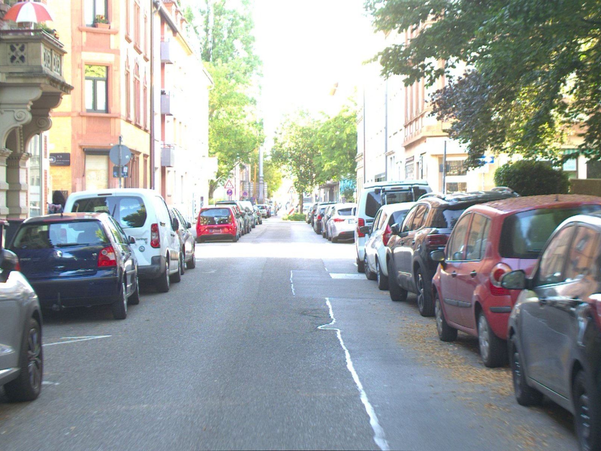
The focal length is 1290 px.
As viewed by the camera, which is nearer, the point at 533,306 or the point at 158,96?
the point at 533,306

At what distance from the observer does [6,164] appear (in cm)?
2842

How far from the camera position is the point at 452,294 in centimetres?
1449

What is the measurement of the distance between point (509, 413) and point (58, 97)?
23288 millimetres

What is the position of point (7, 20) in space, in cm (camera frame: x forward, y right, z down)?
(2849, -649, -452)

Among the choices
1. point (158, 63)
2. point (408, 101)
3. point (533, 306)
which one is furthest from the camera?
point (408, 101)

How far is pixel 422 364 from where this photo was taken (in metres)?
12.4

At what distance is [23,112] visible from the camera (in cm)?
2869

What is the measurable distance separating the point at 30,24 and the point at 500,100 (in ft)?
38.0

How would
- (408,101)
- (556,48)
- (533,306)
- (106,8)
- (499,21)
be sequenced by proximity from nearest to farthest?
(533,306) → (499,21) → (556,48) → (106,8) → (408,101)

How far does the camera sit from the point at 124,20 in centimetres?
4968

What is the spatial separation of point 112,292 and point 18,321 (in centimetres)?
763

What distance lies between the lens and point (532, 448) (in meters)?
8.22

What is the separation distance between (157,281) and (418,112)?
1493 inches

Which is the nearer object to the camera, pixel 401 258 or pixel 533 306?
pixel 533 306

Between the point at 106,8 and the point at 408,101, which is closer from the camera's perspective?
the point at 106,8

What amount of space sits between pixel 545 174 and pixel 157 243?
44.1ft

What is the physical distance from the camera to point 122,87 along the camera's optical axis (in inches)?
1967

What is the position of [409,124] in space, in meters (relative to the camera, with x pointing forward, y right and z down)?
(62.74, 5.33, -4.87)

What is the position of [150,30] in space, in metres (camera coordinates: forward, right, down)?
(56.17, -6.57, -8.45)

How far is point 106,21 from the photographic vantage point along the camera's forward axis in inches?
1947

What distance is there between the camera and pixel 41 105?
2871 centimetres

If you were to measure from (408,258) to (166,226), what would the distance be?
4250mm
